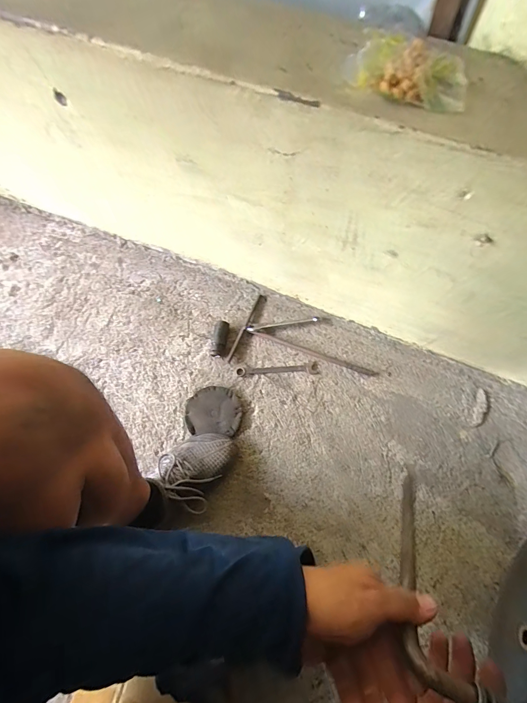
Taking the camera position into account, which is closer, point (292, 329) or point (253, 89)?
point (253, 89)

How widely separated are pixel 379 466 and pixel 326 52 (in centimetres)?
63.2

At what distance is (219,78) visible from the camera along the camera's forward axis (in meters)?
0.374

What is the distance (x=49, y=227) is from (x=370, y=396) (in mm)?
893

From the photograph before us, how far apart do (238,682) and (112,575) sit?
0.428 m

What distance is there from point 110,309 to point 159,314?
12.2 cm

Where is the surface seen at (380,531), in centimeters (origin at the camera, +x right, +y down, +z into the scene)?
(22.1, 34.0, 61.1)

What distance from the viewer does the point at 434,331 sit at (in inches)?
25.14

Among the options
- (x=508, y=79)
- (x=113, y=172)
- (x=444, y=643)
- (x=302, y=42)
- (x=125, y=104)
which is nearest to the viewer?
(x=444, y=643)

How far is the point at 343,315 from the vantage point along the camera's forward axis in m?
0.743

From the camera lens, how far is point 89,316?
0.821 metres

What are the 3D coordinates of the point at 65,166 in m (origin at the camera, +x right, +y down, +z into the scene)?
(-0.367, -0.341, 0.669)

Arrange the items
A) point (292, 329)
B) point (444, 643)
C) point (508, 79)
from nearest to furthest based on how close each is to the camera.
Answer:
1. point (444, 643)
2. point (508, 79)
3. point (292, 329)

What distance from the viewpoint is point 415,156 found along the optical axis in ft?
1.170

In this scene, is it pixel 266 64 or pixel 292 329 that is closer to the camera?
pixel 266 64

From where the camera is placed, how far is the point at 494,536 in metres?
0.594

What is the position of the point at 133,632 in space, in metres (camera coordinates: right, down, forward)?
(-0.098, 0.213, 0.250)

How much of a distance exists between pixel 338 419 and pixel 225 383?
25.3cm

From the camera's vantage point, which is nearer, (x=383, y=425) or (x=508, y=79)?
(x=508, y=79)

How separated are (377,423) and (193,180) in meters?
0.556

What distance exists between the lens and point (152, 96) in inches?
17.01

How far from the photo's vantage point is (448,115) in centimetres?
33.2

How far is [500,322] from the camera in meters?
0.528
